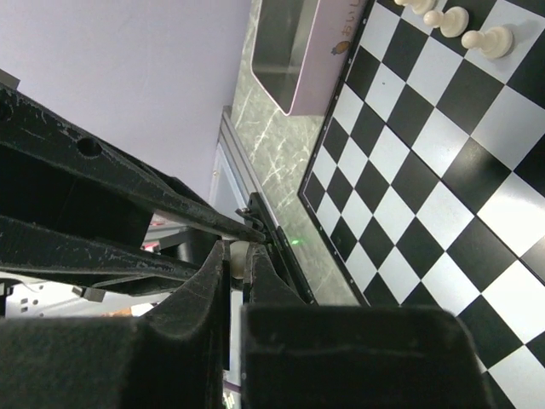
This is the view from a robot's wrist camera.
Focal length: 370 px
Give me the depth of the point at 92,157.
=> The depth is 0.148 meters.
Give me the depth of the point at 401,164.
=> The depth is 0.264 meters.
Give me the depth of the point at 521,28.
=> The depth is 0.182 meters.
Give me the depth of the point at 50,260.
=> The depth is 0.139 meters.
Give me the depth of the point at 67,140.
=> The depth is 0.144 meters.
